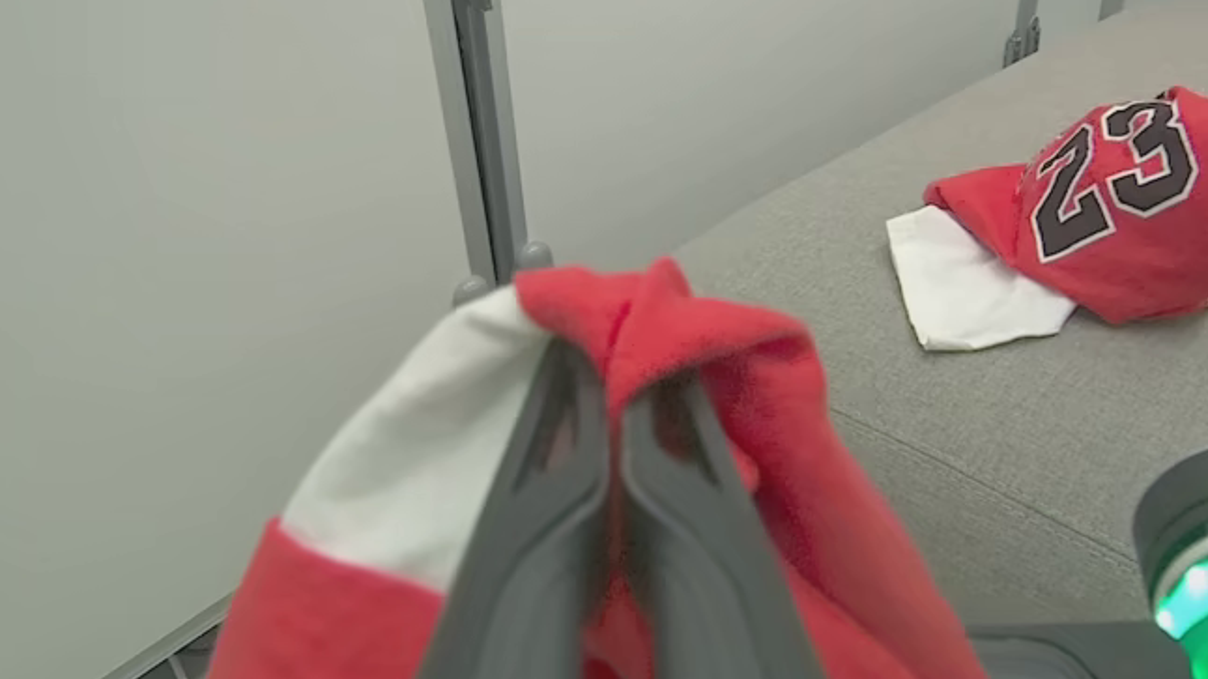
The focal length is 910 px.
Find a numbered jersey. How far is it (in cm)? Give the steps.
Pixel: (1180, 169)
Edges: (1110, 106), (1203, 306)
Apparent size = sqrt((1203 - 1110)^2 + (306 - 106)^2) = 221 px
Physical size ≈ 11.6 cm
Depth = focal length * physical size / apparent size = 910 * 11.6 / 221 = 47.8 cm
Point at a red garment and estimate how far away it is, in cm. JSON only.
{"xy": [889, 636], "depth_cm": 10.5}
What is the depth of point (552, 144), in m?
0.853
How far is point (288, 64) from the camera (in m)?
0.638
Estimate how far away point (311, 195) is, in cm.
68.3
